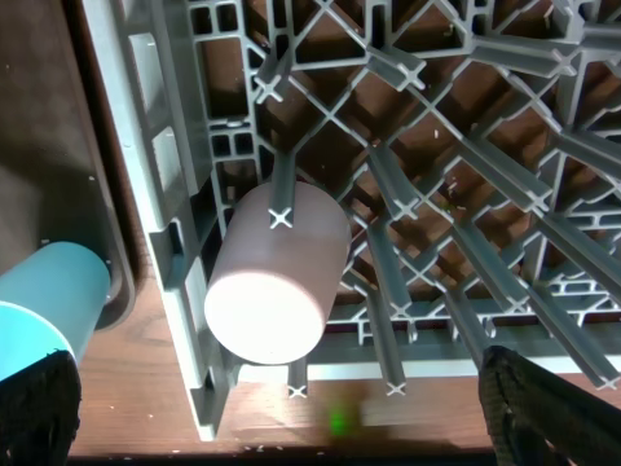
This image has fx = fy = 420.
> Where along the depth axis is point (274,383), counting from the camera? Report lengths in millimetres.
Estimated at 360 millimetres.
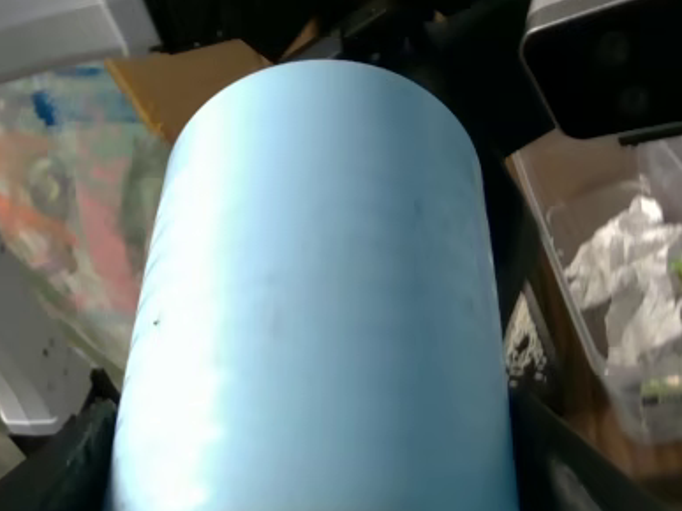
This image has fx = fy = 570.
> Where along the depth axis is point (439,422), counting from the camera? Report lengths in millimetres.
Estimated at 77 millimetres.
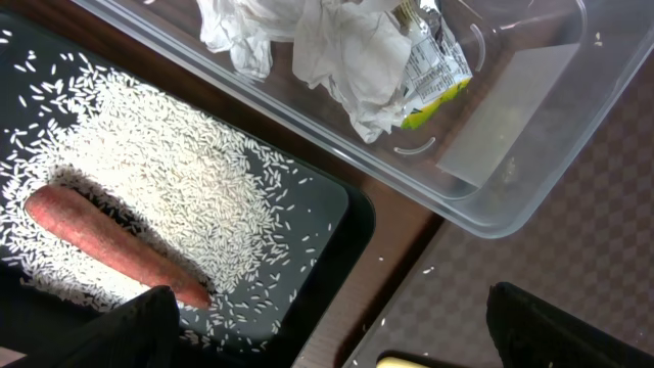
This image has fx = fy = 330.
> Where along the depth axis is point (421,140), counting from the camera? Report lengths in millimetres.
Estimated at 238 millimetres.
